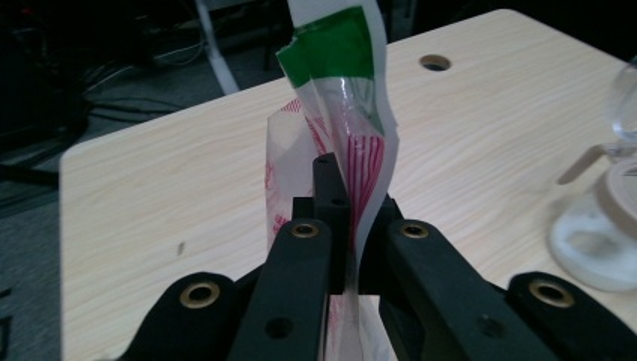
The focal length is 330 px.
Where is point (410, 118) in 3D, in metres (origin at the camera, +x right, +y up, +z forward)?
(0.125, 0.084, 0.440)

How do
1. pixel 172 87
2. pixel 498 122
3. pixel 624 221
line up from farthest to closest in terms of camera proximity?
1. pixel 172 87
2. pixel 498 122
3. pixel 624 221

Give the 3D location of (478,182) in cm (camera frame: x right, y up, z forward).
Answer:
(18.2, -0.2, 36.9)

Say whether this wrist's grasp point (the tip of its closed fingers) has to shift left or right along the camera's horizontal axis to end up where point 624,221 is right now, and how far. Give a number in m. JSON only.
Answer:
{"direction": "right", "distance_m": 0.215}

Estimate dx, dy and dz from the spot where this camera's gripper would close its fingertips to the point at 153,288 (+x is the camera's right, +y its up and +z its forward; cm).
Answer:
(-16.3, -9.8, 19.1)

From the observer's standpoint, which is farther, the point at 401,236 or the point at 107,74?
the point at 107,74

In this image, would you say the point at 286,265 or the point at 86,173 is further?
the point at 86,173

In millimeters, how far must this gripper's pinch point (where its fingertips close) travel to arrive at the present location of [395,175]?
278

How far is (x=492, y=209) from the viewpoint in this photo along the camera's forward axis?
34.6 centimetres

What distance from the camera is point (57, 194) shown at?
1171 millimetres

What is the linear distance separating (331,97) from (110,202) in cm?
36.8

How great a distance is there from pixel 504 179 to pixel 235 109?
357 mm

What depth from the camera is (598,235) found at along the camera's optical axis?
0.854ft

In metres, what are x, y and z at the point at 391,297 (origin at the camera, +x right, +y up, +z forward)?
(0.018, -0.028, 0.078)

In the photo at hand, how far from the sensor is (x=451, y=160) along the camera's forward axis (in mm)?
390

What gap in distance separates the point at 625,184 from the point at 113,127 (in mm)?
1579

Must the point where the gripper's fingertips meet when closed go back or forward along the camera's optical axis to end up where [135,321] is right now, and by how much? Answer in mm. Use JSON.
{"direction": "forward", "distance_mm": 173}

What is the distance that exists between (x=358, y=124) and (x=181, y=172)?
1.159ft

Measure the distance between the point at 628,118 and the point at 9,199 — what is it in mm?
1633

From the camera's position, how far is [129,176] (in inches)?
15.30

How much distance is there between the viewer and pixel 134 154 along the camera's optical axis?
1.353ft

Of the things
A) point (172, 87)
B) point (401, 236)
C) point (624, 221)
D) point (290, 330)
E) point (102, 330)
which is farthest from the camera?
point (172, 87)

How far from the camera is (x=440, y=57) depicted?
53.4cm

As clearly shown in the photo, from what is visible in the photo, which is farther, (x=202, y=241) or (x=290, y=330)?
(x=202, y=241)

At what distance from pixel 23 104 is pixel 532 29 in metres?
1.47

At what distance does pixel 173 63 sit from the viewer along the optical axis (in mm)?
1645

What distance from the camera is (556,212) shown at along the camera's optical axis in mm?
341
